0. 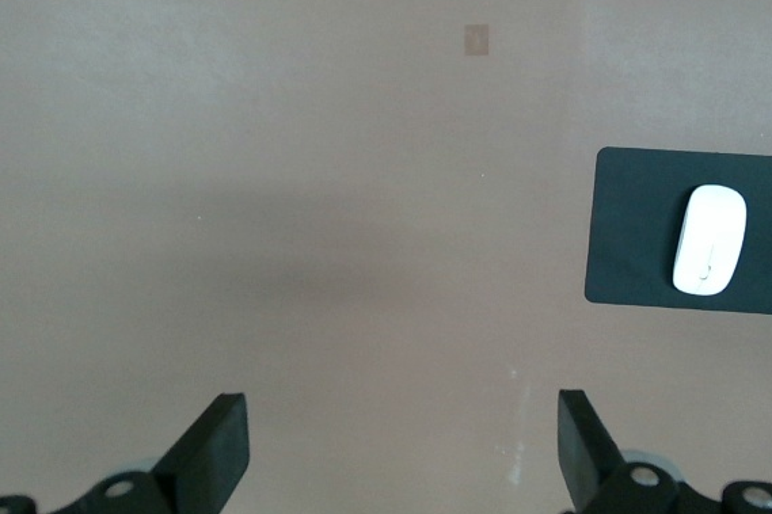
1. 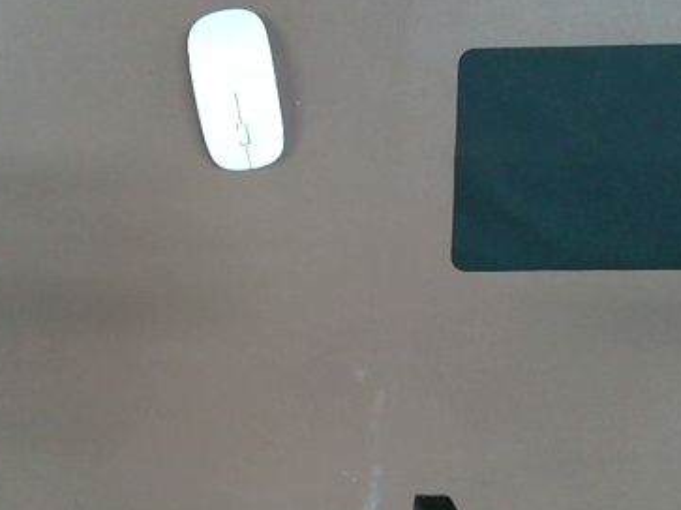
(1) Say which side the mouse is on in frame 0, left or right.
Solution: right
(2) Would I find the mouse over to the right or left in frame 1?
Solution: left
